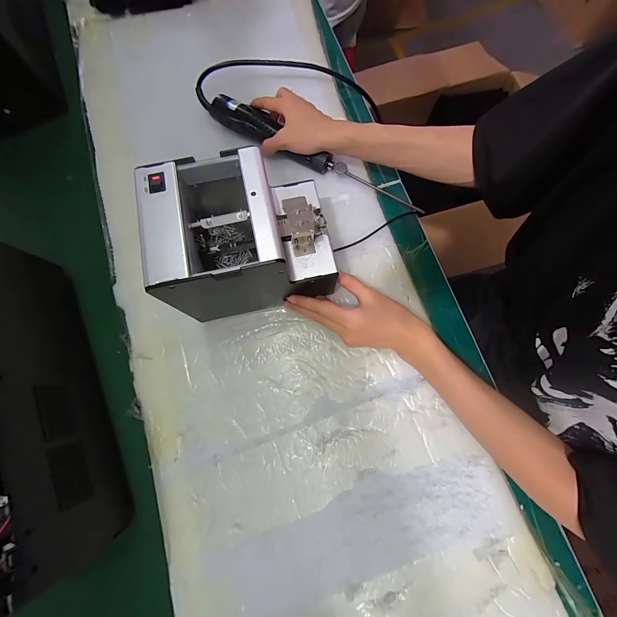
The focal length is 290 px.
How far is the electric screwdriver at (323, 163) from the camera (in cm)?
42.2
